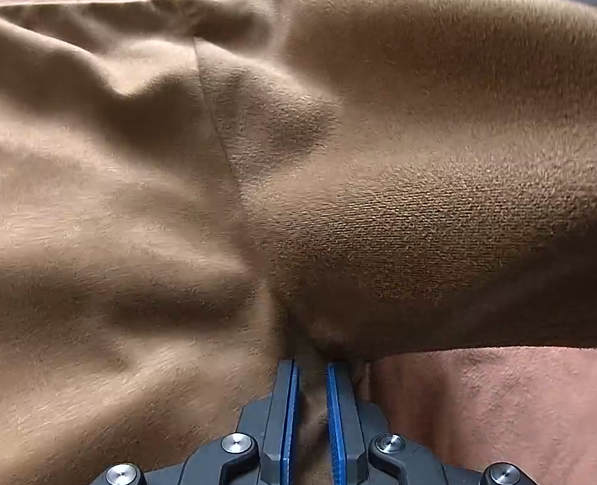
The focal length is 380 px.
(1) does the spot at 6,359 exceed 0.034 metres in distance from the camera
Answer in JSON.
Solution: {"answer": true}
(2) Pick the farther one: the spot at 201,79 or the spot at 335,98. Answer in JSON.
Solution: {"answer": "spot at 201,79"}
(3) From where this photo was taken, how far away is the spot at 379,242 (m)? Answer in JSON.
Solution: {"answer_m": 0.091}
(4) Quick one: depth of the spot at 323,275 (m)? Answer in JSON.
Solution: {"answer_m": 0.106}
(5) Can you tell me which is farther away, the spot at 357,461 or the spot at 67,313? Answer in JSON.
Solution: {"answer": "spot at 67,313"}
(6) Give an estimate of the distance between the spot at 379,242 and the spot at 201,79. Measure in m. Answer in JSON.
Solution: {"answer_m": 0.110}
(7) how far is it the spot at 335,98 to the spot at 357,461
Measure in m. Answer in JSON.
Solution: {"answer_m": 0.098}
